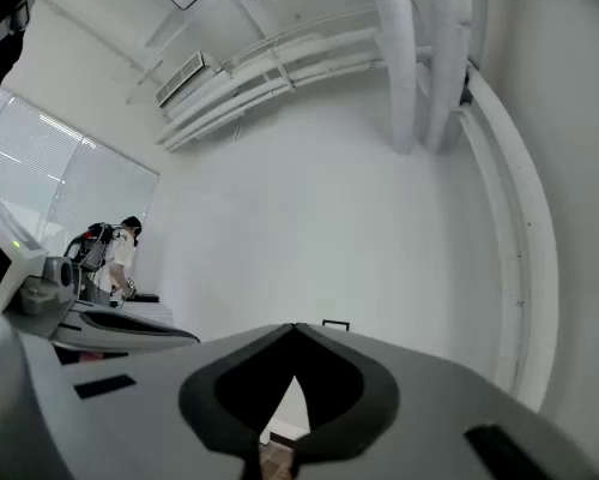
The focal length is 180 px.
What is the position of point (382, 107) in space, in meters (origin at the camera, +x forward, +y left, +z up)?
(1.133, -0.645, 1.020)

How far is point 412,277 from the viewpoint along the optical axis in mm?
827

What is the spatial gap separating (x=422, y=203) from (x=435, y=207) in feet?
0.25

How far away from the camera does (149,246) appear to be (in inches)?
72.11

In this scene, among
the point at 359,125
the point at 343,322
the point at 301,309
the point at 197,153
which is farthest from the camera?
the point at 197,153

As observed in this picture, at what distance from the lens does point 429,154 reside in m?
0.92

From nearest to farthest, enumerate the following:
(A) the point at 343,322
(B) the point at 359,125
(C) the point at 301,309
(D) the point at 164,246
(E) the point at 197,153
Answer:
(A) the point at 343,322 < (C) the point at 301,309 < (B) the point at 359,125 < (D) the point at 164,246 < (E) the point at 197,153

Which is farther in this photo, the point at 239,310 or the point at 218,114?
the point at 218,114

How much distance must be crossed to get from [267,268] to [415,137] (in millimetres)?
1332

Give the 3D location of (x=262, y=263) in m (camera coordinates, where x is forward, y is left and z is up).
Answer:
(1.237, 0.255, -0.163)

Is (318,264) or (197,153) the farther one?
(197,153)

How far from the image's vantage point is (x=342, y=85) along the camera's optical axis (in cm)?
137.3

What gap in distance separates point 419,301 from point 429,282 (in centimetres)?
10.8

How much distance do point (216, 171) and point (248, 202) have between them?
760 millimetres

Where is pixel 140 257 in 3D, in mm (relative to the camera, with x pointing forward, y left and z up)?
(1736, 1892, -214)

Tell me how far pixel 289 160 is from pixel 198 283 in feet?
4.40

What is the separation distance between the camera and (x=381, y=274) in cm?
89.9

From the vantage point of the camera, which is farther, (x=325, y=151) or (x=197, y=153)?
(x=197, y=153)

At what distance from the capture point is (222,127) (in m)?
2.09

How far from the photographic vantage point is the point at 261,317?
1.14 m

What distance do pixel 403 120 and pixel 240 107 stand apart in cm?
148.1

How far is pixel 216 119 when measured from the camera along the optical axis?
63.38 inches

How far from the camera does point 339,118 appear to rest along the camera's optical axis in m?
1.28
